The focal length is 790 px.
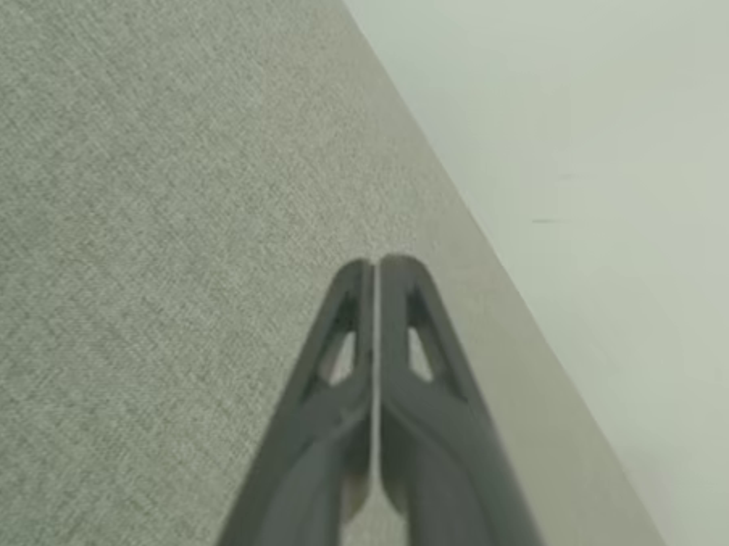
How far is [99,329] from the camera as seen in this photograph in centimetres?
23.0

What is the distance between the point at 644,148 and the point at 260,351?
468mm

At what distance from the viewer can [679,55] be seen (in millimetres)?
609

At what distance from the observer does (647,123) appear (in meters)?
0.637

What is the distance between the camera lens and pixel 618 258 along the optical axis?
70.0 centimetres

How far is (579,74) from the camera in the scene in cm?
62.6

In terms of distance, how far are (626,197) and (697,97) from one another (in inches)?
3.88

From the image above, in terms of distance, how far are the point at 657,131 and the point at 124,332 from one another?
525 millimetres

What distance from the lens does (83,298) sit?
228 millimetres

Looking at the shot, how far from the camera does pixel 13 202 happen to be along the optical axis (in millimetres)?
219

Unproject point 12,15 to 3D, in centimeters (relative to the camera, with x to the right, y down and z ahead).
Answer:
(-11.1, -8.2, 24.6)

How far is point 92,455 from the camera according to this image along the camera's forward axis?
0.213 m

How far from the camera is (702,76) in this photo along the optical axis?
61.4 cm

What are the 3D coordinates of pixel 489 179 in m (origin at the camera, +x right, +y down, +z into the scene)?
(0.109, -0.081, 0.678)

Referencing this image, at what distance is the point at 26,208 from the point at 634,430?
695 millimetres

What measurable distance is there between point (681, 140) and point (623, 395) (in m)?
0.263

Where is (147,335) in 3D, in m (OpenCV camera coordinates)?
(-0.067, 0.020, 0.245)
